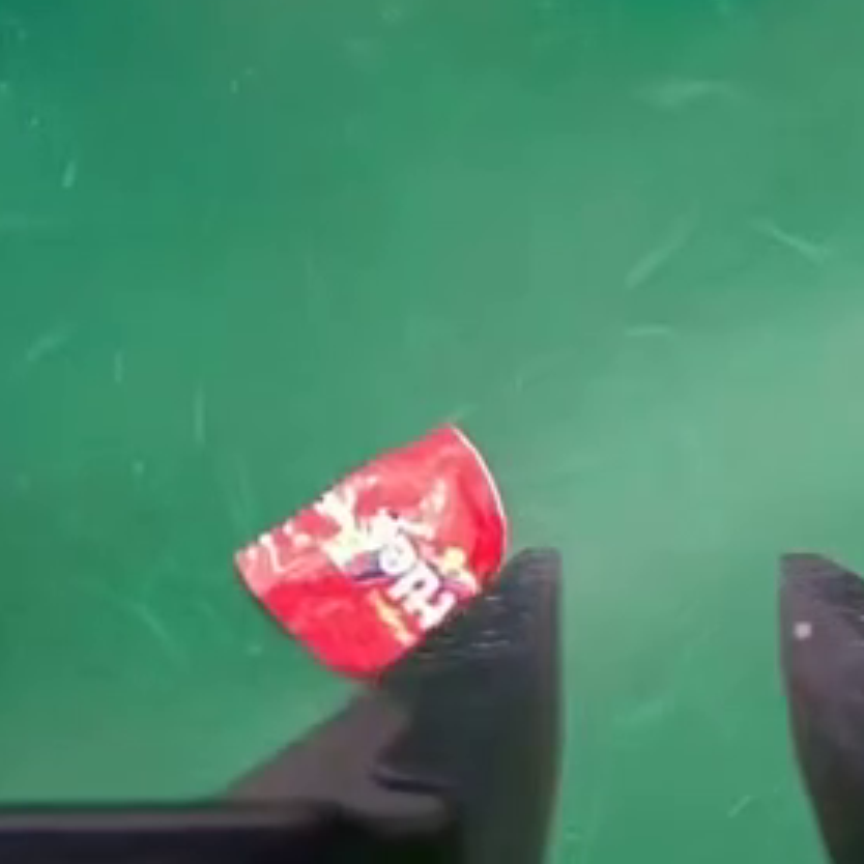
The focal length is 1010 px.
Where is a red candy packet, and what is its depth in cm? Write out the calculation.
Pixel: (383, 554)
Edges: (287, 627), (492, 486)
Apparent span = √((492 - 287)² + (627 - 486)²) = 249 px
Real span ≈ 7.1 cm
Depth = focal length · real span / apparent span = 1010 · 7.1 / 249 = 28.8 cm
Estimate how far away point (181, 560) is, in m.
0.275
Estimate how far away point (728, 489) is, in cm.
33.8
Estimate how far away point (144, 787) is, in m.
0.267
